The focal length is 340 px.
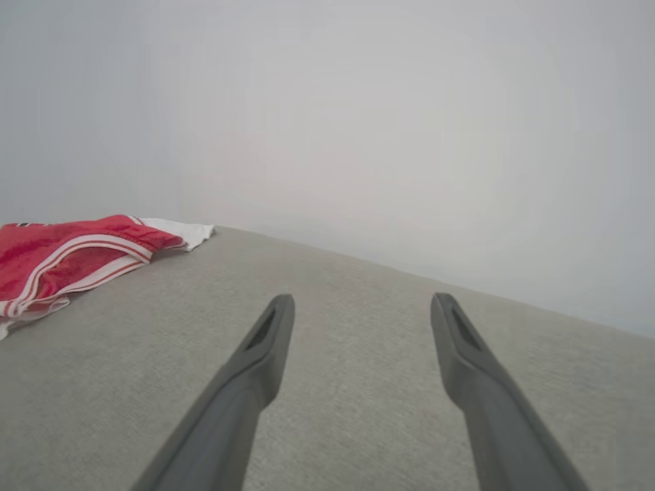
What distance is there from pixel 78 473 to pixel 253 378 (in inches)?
8.66

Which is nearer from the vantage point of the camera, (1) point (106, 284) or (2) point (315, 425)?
(2) point (315, 425)

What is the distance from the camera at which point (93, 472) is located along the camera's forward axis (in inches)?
8.57

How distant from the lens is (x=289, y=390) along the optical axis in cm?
25.3

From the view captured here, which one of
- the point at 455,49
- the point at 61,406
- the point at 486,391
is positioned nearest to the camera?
the point at 486,391

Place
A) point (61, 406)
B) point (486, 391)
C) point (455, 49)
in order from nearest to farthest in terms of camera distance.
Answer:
point (486, 391), point (61, 406), point (455, 49)

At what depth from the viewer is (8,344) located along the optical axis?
13.06 inches

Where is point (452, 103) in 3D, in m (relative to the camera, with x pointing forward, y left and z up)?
(0.414, -0.157, 0.179)

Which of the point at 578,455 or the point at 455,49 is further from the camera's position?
the point at 455,49

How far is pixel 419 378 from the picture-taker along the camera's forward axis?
0.834 ft

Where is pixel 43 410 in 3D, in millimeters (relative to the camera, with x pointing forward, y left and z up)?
(260, 213, -124)

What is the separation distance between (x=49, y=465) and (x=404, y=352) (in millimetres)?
258

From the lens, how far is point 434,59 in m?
0.41

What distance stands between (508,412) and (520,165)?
41.7 centimetres

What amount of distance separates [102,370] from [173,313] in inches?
2.96

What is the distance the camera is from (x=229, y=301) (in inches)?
14.02

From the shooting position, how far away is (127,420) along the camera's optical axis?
0.24m

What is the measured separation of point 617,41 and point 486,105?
0.461ft

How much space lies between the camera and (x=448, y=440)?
0.21m

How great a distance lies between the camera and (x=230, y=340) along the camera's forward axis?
303 mm

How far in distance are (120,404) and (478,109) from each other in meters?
0.47

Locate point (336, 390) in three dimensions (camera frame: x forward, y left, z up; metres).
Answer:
(0.250, -0.007, -0.108)

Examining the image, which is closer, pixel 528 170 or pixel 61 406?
pixel 61 406
